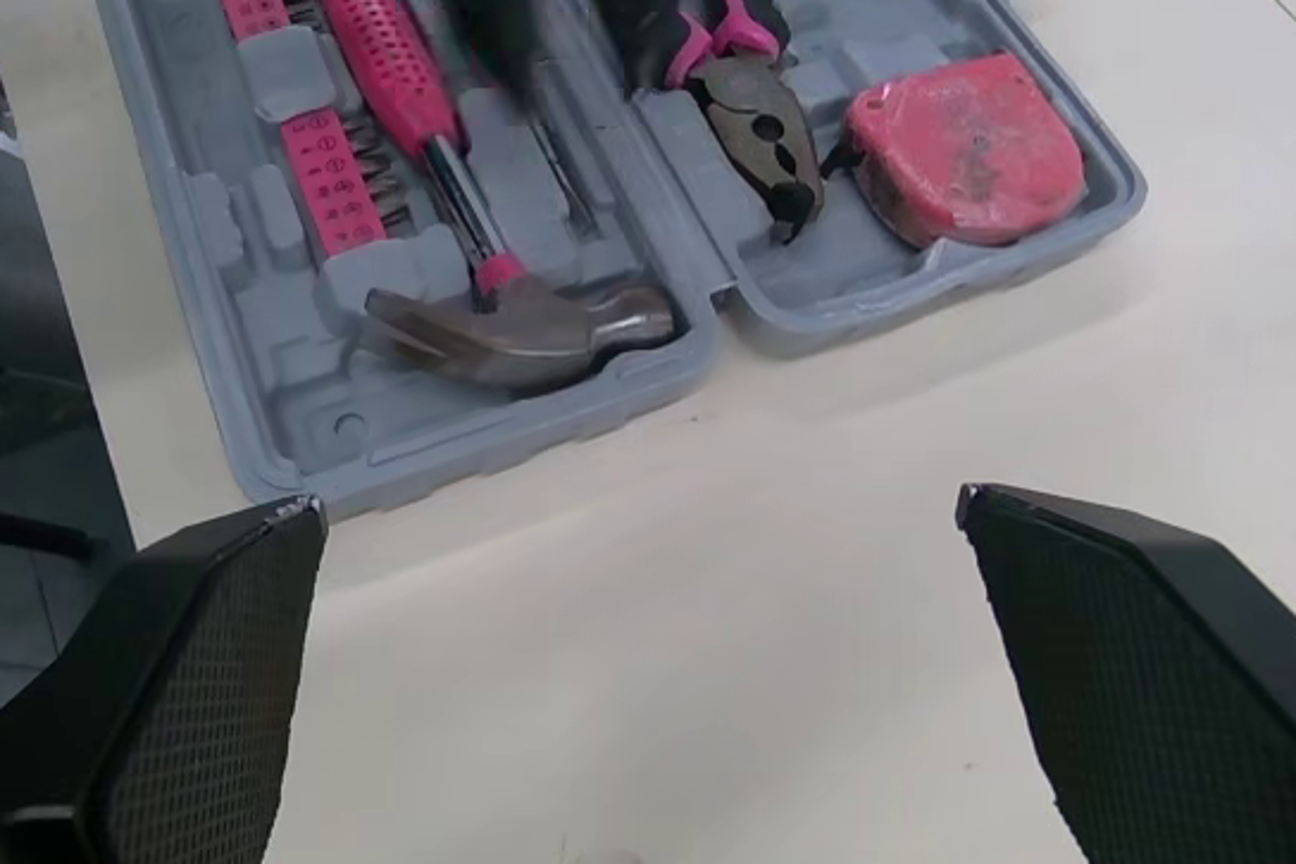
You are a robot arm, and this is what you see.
Question: How wide does the hand have to open to take the red tape measure, in m?
Answer: 0.059 metres

Question: Camera-to-hammer range, in m?
Answer: 0.220 metres

Question: Distance of the red tape measure from the lens, in m?
Answer: 0.252 metres

